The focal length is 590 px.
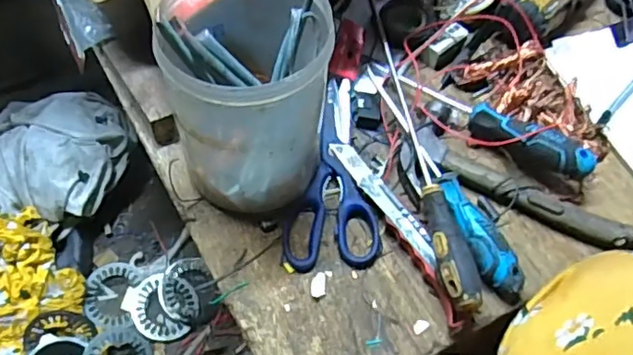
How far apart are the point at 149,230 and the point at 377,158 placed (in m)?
0.455

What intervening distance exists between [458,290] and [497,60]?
0.894 ft

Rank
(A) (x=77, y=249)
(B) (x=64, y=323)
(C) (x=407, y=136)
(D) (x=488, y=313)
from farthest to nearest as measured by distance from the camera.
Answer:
(A) (x=77, y=249) → (B) (x=64, y=323) → (C) (x=407, y=136) → (D) (x=488, y=313)

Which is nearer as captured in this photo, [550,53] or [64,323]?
[550,53]

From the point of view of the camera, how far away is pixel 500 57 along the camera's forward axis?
64.2 centimetres

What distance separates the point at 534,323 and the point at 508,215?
0.436 ft

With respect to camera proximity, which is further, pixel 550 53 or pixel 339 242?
pixel 550 53

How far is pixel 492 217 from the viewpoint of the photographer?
22.00 inches

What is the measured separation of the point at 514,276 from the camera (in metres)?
0.501

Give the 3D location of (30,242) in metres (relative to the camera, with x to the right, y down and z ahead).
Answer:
(-0.394, 0.091, 0.769)

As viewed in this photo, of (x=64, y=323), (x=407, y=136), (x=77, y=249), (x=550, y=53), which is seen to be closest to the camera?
(x=407, y=136)

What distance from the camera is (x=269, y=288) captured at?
0.508 m

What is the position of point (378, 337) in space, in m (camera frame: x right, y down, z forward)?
(0.050, 0.132, 0.494)

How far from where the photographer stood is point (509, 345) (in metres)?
0.468

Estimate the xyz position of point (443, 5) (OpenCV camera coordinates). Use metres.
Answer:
(0.144, -0.201, 0.701)

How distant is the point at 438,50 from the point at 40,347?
1.961ft

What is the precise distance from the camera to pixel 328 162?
56.6 centimetres

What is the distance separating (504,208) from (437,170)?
0.226ft

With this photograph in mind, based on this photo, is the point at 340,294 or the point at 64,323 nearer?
the point at 340,294

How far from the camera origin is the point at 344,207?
0.543m

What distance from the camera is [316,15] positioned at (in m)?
0.439

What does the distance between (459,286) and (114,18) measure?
0.432 metres

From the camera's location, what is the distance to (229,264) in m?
0.515
